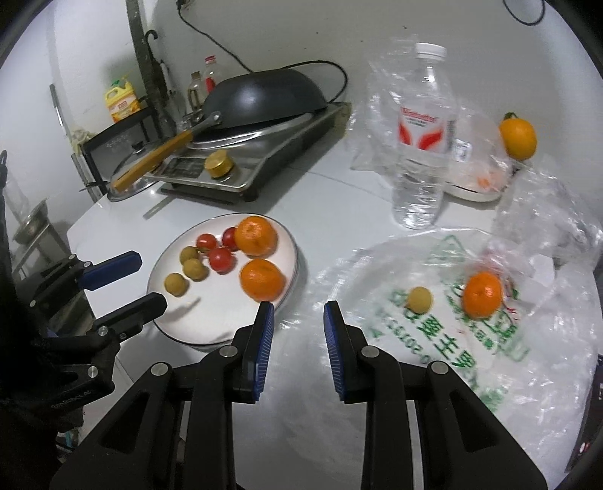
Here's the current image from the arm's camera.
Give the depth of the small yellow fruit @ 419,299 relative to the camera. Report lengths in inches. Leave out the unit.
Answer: 7.5
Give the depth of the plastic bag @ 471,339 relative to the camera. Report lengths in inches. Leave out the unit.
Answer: 6.5
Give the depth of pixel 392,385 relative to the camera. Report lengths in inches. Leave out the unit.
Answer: 2.4
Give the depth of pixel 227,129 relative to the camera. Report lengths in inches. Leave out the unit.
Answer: 15.3
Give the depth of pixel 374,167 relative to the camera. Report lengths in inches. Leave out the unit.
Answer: 15.1
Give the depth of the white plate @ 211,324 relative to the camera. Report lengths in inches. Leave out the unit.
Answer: 8.4
